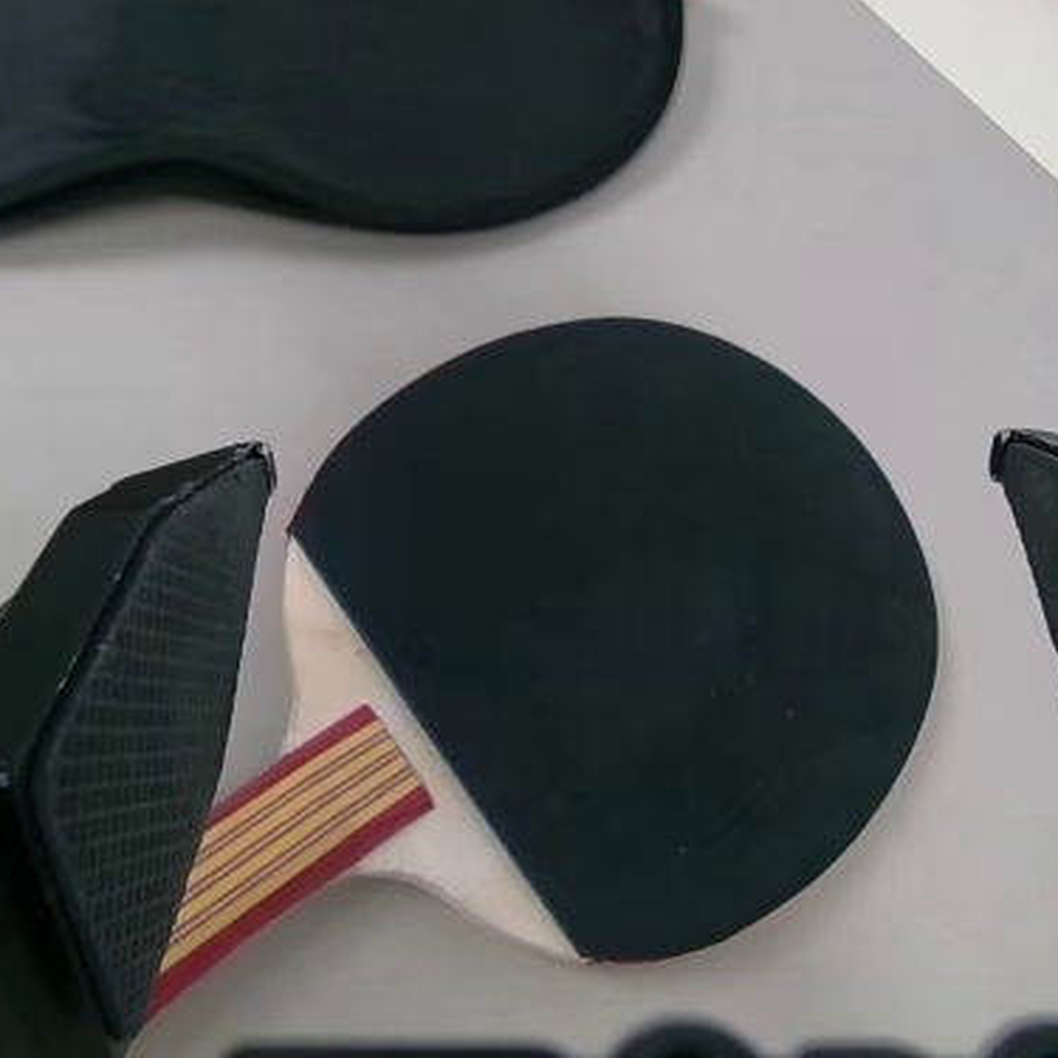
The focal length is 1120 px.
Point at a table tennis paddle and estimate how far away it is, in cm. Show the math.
Location: (616, 622)
Edges: (498, 341), (560, 953)
Size in pixels = √((560 - 498)² + (953 - 341)²) = 615 px
True size ≈ 13.8 cm
Distance = focal length · true size / size in pixels = 1120 · 13.8 / 615 = 25.1 cm
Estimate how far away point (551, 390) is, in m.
0.279
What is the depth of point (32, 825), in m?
0.061
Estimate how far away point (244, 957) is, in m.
0.212
